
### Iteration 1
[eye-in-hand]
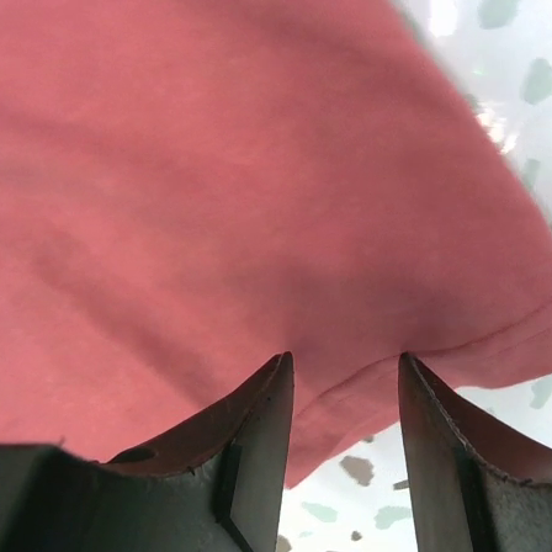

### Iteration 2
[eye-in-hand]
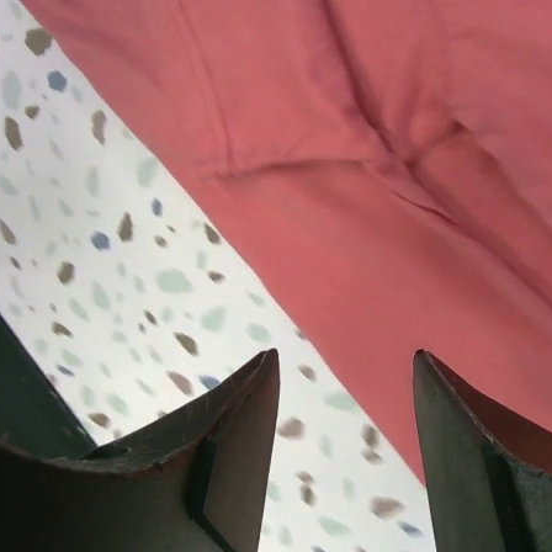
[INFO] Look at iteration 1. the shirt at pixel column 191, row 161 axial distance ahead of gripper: 1 inch

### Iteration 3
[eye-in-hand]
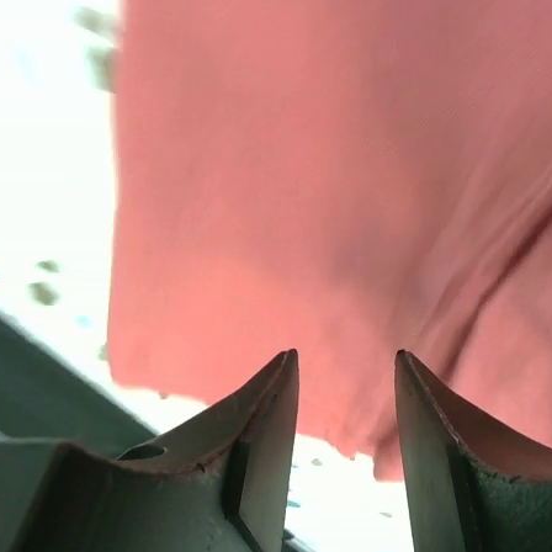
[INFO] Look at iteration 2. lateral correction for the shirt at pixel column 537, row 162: right
